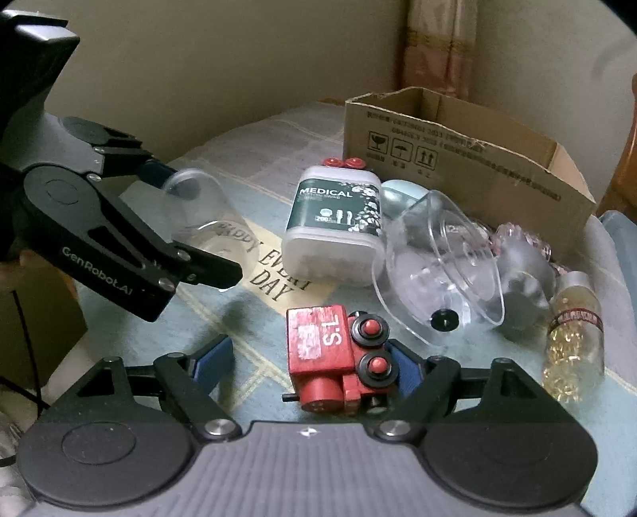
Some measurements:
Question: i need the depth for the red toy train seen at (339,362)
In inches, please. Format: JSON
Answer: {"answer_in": 5}

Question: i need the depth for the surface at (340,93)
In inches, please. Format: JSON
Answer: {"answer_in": 26}

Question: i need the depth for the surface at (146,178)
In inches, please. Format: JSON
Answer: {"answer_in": 8}

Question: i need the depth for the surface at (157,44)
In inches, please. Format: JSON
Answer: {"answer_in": 10}

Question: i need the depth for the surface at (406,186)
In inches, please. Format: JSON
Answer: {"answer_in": 10}

